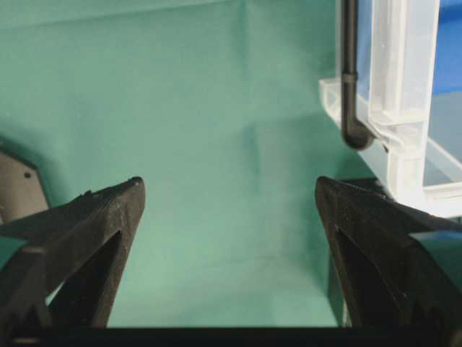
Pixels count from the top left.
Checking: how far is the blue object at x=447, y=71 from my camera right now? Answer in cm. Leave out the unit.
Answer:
36.6
